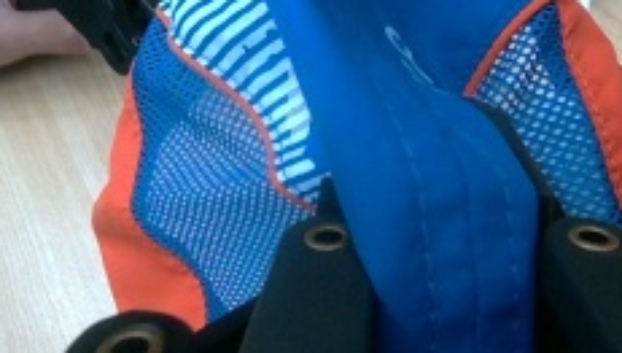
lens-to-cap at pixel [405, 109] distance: 81 mm
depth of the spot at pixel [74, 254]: 283 mm
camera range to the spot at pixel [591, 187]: 112 mm
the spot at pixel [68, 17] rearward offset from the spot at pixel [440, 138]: 182 mm
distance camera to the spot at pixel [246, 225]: 112 mm
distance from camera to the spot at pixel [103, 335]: 65 mm
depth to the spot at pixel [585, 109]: 117 mm
